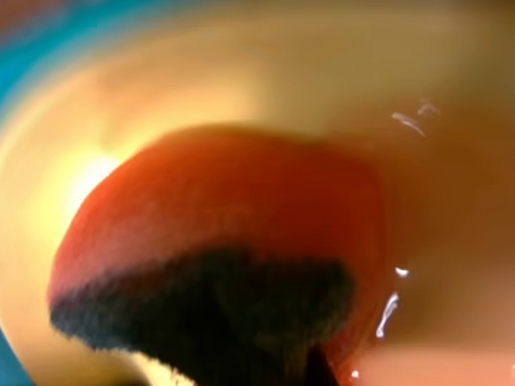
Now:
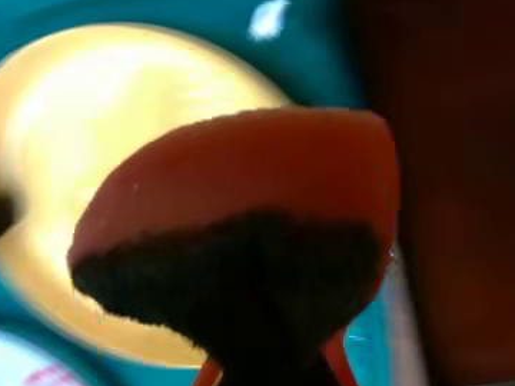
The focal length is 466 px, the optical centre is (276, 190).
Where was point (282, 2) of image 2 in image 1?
out of view
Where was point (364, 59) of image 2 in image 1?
out of view
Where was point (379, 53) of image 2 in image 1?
out of view
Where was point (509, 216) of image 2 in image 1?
out of view
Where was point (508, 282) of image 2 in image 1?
out of view
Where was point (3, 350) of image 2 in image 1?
out of view
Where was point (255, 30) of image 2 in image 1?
out of view
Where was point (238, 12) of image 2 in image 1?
out of view
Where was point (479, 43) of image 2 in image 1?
out of view
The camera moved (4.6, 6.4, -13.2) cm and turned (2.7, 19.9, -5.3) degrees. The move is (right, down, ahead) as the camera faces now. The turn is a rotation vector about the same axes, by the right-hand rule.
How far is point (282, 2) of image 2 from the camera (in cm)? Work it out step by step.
Match in image 1: out of view, so can't triangulate
Depth by eye ≈ 18.5 cm
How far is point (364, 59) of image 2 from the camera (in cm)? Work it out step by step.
Match in image 1: out of view, so can't triangulate
Depth by eye ≈ 19.0 cm
